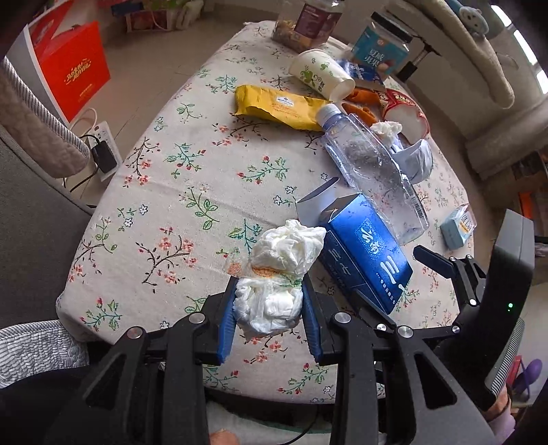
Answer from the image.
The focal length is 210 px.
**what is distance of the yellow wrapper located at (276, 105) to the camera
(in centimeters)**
22.5

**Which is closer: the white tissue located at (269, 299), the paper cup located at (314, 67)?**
white tissue

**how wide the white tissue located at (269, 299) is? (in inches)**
1.3

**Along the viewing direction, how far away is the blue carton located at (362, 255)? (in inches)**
6.6

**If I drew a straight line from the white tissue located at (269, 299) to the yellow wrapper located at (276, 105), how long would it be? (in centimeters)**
22.2

